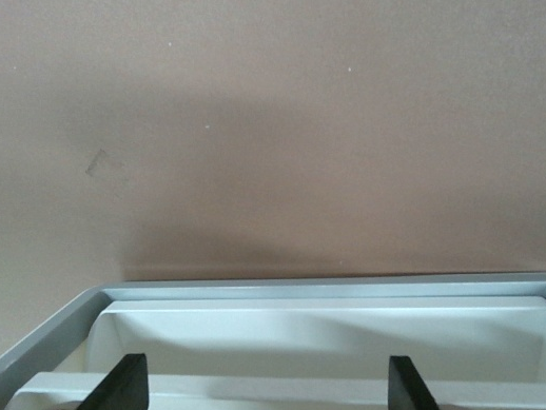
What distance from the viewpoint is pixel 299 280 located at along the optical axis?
23.8 cm

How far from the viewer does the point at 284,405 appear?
15.8 cm

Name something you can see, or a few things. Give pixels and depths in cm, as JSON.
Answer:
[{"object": "white bar", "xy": [301, 389], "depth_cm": 16.1}]

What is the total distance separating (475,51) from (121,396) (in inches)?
7.99

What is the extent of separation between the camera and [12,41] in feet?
0.779

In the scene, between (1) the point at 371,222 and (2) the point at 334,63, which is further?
(1) the point at 371,222

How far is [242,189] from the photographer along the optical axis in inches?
9.23

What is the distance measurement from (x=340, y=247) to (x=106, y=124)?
0.151 metres

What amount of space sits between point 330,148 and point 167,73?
0.314 feet

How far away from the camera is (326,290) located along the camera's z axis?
227mm

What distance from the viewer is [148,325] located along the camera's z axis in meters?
0.244

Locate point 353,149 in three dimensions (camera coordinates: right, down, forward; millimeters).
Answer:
(42, -29, 214)

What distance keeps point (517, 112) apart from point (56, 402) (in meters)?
0.250

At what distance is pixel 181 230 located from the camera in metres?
0.252

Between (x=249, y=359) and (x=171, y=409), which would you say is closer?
(x=171, y=409)

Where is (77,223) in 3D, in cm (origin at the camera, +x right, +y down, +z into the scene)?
(-12.5, 1.2, 26.7)

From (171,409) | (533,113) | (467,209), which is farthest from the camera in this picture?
(467,209)

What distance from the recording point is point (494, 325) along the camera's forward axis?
7.85 inches
